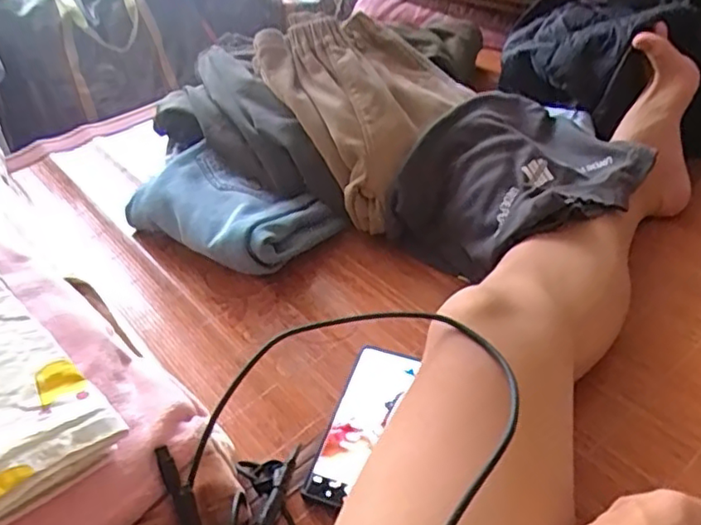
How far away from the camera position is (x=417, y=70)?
34.40 inches

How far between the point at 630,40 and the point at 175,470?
768 millimetres

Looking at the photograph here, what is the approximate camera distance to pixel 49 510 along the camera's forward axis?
41.7cm

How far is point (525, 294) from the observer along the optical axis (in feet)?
1.758

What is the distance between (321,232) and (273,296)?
4.03 inches

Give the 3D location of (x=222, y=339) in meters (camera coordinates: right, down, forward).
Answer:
(-0.137, 0.082, 0.683)

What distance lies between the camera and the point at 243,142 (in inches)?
34.04

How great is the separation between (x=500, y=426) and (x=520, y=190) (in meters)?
0.374

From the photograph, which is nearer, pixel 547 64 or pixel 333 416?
pixel 333 416

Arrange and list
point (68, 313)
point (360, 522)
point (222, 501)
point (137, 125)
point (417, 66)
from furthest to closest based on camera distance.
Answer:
point (137, 125)
point (417, 66)
point (68, 313)
point (222, 501)
point (360, 522)

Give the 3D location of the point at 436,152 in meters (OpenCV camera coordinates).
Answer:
(0.100, -0.128, 0.745)

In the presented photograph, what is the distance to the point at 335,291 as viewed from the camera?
2.395 ft

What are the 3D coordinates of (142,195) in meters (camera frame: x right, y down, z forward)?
(-0.266, -0.086, 0.822)

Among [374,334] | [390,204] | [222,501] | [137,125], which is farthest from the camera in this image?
[137,125]

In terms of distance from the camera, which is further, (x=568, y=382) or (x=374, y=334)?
(x=374, y=334)

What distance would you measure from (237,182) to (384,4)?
2.547ft

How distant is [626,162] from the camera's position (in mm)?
725

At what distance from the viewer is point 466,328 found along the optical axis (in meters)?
0.469

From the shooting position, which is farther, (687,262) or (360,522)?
(687,262)

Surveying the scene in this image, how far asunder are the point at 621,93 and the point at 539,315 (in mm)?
482

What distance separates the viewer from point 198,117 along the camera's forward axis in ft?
2.915

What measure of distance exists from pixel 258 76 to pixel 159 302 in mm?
350

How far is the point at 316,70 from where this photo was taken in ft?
2.665
